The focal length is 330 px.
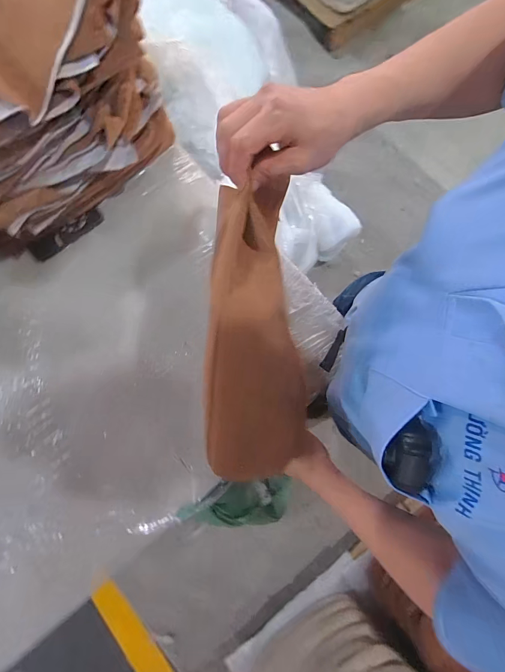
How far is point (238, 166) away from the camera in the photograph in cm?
31.8

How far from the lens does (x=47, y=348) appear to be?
64.3 cm

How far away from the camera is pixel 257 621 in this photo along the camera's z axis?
4.009 feet

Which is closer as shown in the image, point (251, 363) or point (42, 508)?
point (251, 363)

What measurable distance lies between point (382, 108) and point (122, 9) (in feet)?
1.52

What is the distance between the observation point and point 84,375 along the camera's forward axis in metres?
0.65

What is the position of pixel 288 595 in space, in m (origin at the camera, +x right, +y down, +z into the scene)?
(0.133, 0.973, 1.252)

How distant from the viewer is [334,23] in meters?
1.62

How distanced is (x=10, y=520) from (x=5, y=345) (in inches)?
12.64

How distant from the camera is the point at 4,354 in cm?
64.6

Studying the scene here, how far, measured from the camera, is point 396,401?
10.77 inches

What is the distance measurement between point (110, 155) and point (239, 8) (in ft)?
3.04

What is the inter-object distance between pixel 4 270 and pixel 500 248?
83.8cm

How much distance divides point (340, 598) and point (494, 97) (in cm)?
135.4

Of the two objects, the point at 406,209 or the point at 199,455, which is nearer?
the point at 199,455

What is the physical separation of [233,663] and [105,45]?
1.67m

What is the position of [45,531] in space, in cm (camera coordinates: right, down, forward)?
(-37.6, 35.7, 61.0)

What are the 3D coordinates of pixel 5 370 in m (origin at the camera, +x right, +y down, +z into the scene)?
(-0.478, 0.067, 0.647)

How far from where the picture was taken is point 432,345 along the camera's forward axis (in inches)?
10.23

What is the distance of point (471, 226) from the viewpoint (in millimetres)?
248

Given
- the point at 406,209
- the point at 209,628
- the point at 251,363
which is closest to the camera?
the point at 251,363

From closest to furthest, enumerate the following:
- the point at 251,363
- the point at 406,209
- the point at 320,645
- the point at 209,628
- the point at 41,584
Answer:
the point at 251,363
the point at 41,584
the point at 320,645
the point at 209,628
the point at 406,209
